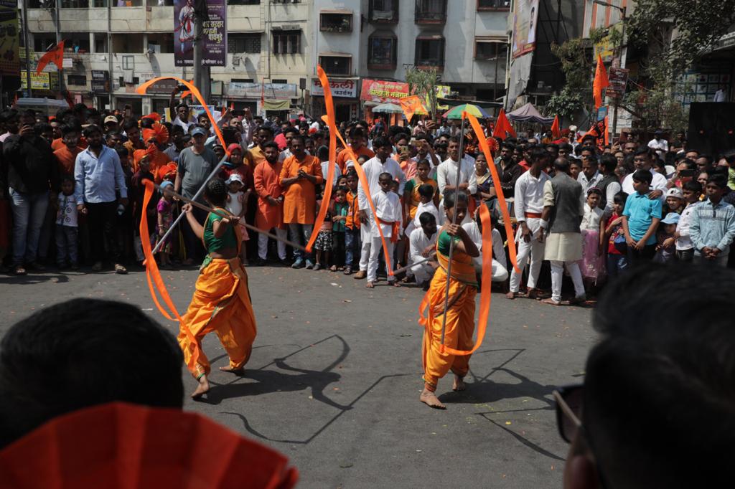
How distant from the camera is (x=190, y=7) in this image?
625 inches

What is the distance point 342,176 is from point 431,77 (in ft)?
95.8

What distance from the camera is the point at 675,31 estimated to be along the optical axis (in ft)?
60.2

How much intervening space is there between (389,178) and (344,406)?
493 centimetres

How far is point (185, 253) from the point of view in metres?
10.6

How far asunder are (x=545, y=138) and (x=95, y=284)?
15.0 meters

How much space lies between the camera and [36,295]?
826cm

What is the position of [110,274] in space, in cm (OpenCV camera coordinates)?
(-340, 40, 959)

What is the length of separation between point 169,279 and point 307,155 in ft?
9.42

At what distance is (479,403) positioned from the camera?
5488mm

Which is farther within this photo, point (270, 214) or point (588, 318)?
point (270, 214)

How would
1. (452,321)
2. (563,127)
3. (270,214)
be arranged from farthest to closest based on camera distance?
(563,127) → (270,214) → (452,321)

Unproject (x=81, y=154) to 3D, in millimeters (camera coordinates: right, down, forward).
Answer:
(-3736, -1177, 9445)

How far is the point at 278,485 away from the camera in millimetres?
938

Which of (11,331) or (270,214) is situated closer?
(11,331)

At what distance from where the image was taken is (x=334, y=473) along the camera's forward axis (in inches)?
166

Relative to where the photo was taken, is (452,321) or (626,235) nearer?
(452,321)

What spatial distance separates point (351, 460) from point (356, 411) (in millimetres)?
824

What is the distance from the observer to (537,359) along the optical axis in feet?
21.6

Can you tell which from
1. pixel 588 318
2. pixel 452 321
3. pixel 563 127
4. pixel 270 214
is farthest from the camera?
pixel 563 127

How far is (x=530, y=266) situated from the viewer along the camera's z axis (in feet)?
30.8

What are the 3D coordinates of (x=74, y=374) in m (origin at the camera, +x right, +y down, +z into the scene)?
(-0.43, 0.19, 1.07)

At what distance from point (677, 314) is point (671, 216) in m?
8.38
